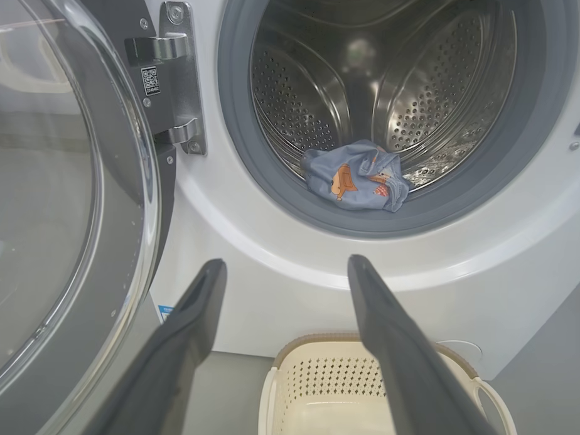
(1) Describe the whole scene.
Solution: A white front-loading washing machine stands with its round glass door swung open to the left, and a crumpled blue cloth with orange printed figures lies at the bottom of the metal drum. On the floor in front of the machine is a cream basket with small holes and a tan rim. Two dark, blurry gripper fingers reach up from the bottom of the view.
(2) Between the surface at (326, 92) and the surface at (477, 174), which is nearer the lens? Tell me briefly.
Solution: The surface at (477, 174) is closest.
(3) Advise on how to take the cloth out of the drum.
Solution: Reach in through the open door, pinch a raised fold of the blue cloth, and pull it straight out without brushing the rubber seal.
(4) Kindly provide the distance between the surface at (477, 174) and the steel hinge @ (179, 73). Answer in meters. Tell me briefly.
Solution: 0.311 m or so.
(5) Does the surface at (575, 387) or the steel hinge @ (179, 73) sit farther from the camera? Tell me briefly.
Solution: The more distant is the surface at (575, 387).
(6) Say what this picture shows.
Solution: It shows an open front-loading washing machine with a blue printed cloth in its drum and a cream basket below, seen from just behind two gripper fingers.
